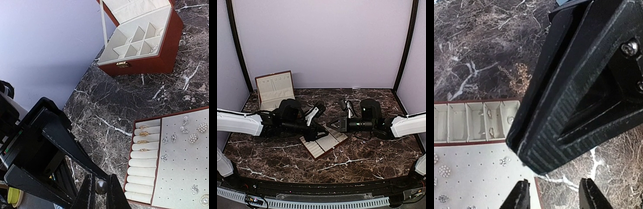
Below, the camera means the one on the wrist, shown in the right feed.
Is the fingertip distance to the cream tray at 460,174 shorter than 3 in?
no
